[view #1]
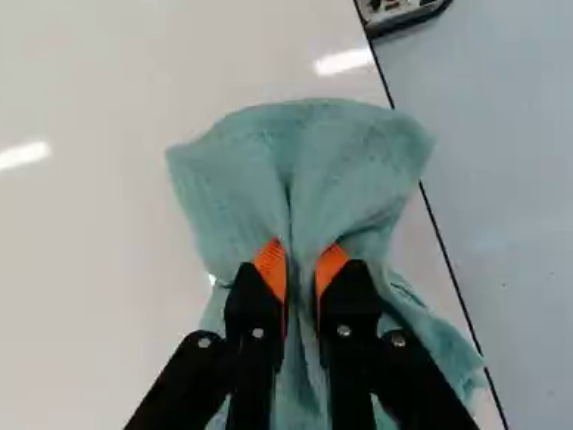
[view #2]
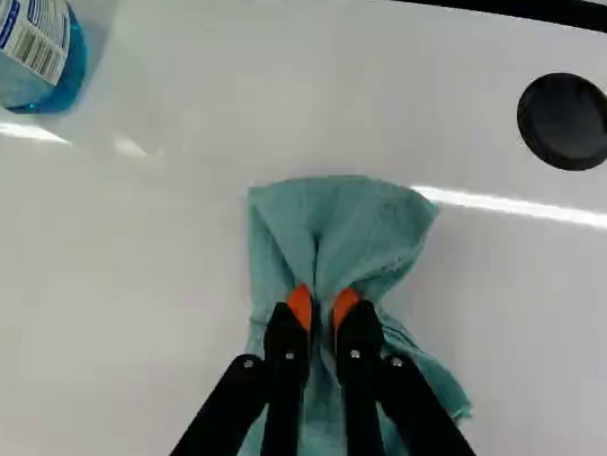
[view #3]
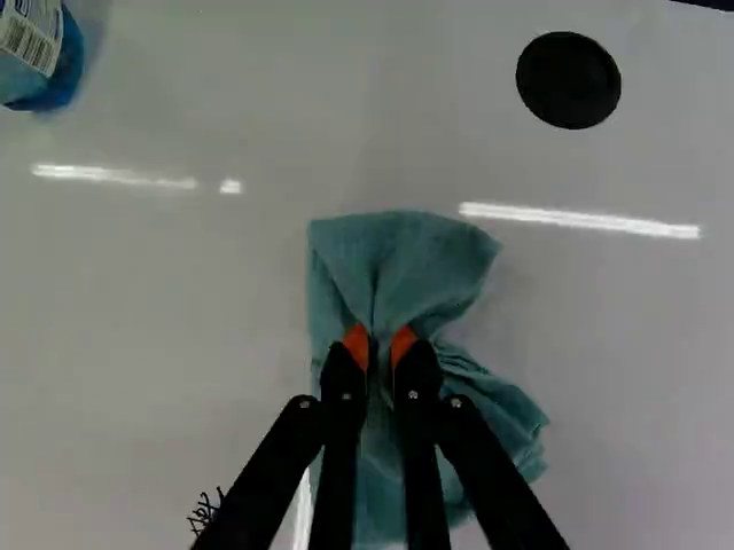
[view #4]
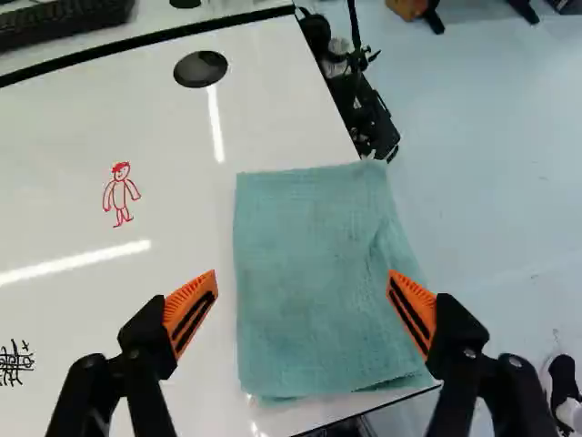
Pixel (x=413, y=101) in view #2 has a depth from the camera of twenty-three centimetres.
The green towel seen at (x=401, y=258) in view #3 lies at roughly eighteen centimetres from the camera.
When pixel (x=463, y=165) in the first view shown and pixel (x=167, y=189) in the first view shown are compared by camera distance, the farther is pixel (x=463, y=165) in the first view shown.
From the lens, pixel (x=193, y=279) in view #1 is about twenty-four centimetres away.
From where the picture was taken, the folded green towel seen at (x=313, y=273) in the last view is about twenty-two centimetres away.
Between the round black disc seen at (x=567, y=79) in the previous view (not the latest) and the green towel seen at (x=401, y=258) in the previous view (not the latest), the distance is twenty-two centimetres.
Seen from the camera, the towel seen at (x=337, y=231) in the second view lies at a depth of eighteen centimetres.
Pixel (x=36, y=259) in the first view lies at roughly twenty-four centimetres from the camera.
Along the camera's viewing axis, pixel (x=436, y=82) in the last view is one hundred thirty-nine centimetres out.
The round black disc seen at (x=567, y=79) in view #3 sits twenty-three centimetres from the camera.
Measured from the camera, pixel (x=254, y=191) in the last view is twenty-five centimetres away.
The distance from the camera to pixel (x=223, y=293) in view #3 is twenty-two centimetres.
